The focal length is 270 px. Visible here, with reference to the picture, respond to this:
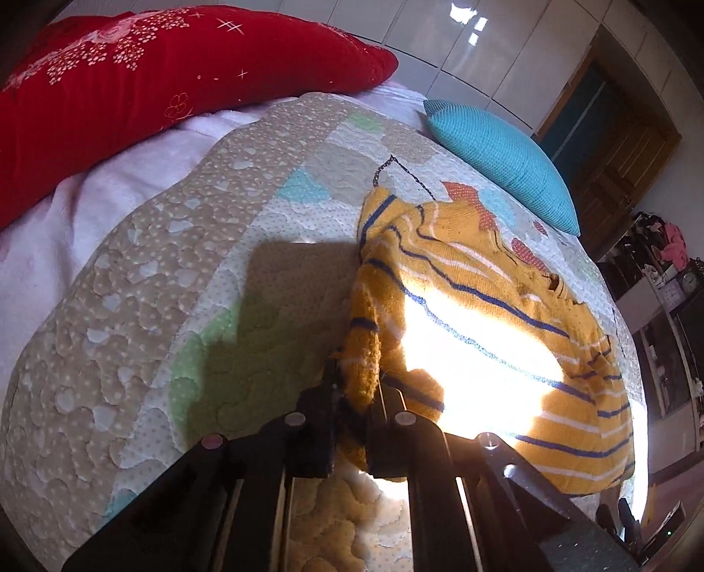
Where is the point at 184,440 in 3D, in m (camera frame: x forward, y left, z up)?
(0.092, 0.075, -0.066)

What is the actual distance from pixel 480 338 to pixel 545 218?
1.714 ft

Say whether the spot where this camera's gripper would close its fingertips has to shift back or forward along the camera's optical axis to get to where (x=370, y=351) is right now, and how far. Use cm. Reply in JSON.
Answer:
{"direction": "back", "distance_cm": 2.8}

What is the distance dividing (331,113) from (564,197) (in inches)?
20.10

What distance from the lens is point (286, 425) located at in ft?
0.236

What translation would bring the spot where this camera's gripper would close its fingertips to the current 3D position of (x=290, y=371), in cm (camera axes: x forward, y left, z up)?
(0.4, 3.1, -0.5)

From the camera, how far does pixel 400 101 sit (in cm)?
75.7

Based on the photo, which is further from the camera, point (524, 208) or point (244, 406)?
point (524, 208)

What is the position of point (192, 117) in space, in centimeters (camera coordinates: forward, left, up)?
(23.8, 19.3, 21.8)

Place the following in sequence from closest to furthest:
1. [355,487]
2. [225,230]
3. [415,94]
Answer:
[355,487]
[225,230]
[415,94]

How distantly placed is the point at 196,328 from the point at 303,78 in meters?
0.444

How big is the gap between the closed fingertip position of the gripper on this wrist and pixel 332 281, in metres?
0.066

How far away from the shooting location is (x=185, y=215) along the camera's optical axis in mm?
163

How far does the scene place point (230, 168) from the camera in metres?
0.205

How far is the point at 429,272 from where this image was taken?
5.82 inches

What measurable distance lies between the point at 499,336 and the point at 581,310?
0.202 meters

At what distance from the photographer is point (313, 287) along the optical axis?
17.0cm

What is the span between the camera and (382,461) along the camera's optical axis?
0.067 metres

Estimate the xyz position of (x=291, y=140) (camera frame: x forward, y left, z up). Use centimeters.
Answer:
(26.7, 6.6, 17.5)

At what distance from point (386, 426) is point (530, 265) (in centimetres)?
33.3

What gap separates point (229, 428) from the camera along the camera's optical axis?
0.106 meters

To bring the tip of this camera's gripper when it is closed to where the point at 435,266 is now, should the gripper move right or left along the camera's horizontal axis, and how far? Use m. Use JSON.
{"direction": "right", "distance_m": 0.052}

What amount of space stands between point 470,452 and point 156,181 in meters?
0.271

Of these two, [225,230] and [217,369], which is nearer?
[217,369]

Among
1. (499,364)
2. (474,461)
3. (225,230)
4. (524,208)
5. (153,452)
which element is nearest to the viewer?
(474,461)

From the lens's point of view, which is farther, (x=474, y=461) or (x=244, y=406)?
(x=244, y=406)

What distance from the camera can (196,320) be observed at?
5.05 inches
